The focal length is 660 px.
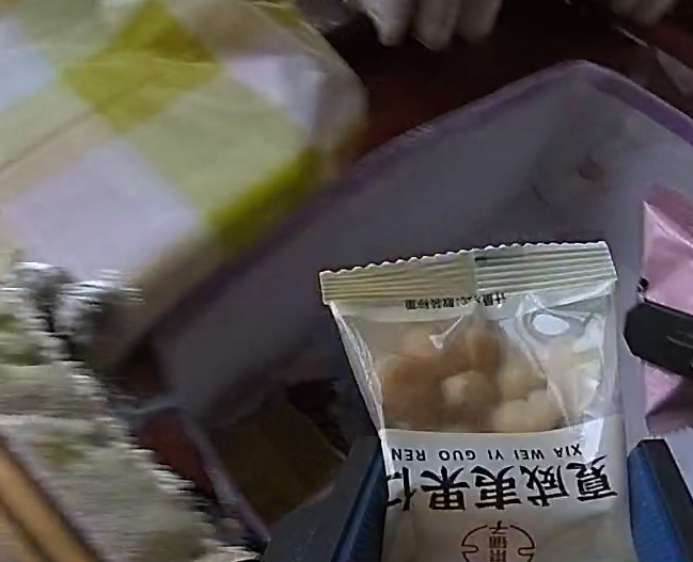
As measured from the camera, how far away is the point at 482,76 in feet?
4.368

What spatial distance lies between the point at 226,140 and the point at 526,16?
4.908 feet

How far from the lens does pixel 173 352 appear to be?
0.235 meters

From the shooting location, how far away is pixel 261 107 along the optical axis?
0.261m

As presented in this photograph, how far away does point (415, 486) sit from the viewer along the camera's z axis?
0.108 m

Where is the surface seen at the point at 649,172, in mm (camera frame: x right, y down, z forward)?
(188, -70, 379)

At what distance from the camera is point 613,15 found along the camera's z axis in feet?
4.936

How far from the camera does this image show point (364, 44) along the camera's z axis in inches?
48.82

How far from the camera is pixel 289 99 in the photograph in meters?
0.264

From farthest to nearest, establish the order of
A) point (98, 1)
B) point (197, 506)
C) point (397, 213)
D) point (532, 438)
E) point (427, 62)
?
point (427, 62) → point (397, 213) → point (98, 1) → point (197, 506) → point (532, 438)

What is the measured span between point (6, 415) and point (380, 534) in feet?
0.316

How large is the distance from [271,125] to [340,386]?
134mm

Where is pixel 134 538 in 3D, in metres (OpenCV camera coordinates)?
(-0.049, 0.055, 0.132)

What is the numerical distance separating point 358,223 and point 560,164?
0.191 m

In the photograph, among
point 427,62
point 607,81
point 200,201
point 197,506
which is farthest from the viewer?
point 427,62

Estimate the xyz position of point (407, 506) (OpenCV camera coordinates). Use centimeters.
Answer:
(0.9, 3.8, 10.8)

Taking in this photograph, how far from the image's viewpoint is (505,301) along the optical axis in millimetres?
131

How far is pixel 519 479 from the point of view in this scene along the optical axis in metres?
0.107

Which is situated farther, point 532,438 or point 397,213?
point 397,213

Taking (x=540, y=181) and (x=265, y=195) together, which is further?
(x=540, y=181)

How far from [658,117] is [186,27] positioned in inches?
10.72

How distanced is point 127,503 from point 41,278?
3.39 inches
